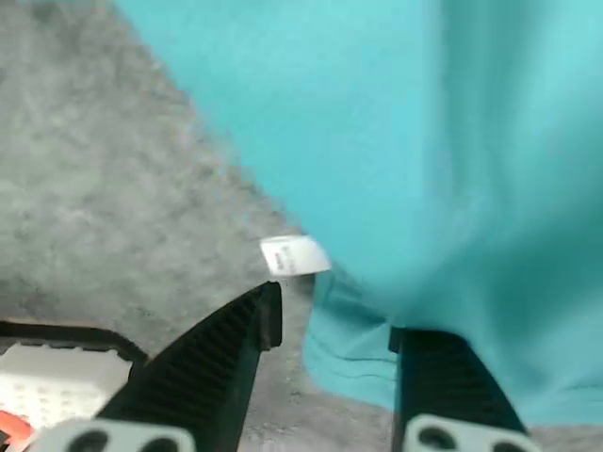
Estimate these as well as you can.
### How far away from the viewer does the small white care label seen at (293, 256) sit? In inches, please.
Somewhere near 4.8 in.

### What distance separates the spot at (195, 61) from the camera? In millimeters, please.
Approximately 92 mm.

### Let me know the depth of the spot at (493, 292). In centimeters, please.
Around 10.7 cm.

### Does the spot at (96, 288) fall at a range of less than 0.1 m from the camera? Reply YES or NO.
NO.

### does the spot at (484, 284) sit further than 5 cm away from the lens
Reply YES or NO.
YES.

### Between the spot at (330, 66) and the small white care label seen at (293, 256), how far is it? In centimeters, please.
roughly 5.5 cm

